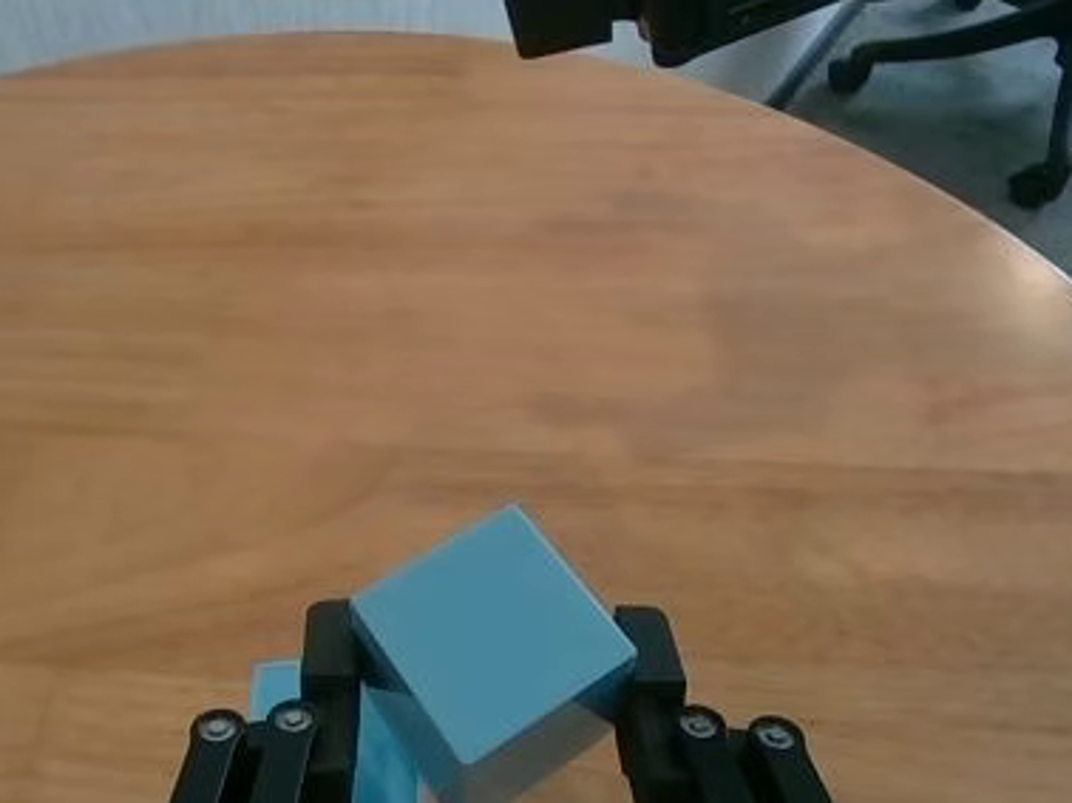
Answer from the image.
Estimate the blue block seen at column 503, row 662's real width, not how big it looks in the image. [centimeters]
3.6 centimeters
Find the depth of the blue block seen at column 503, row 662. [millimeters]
157 millimeters
